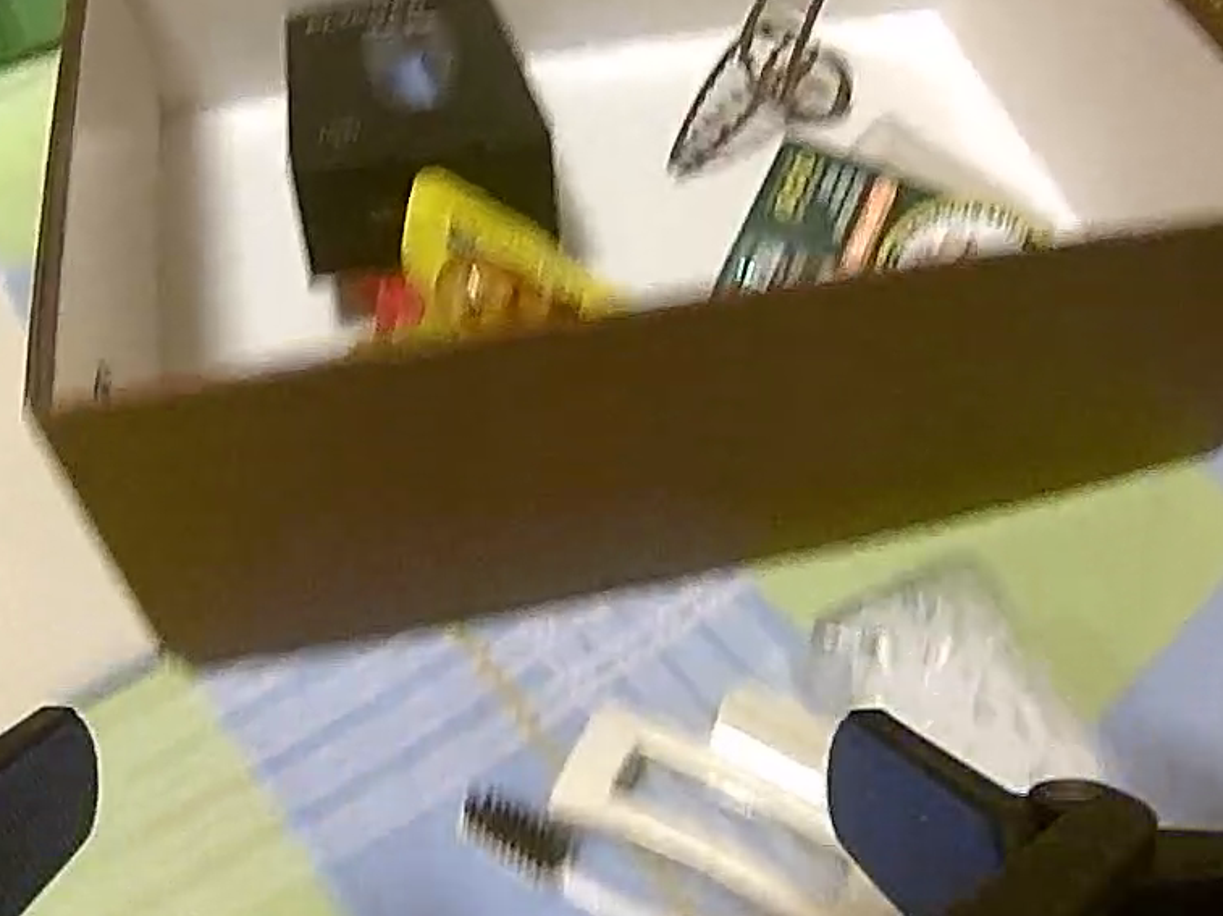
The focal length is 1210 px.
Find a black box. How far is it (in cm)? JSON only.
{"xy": [401, 84], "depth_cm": 37.4}
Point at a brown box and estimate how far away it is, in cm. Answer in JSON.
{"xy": [275, 491], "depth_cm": 26.3}
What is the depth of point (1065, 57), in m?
0.387
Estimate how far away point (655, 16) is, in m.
0.462
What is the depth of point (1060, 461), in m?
0.322
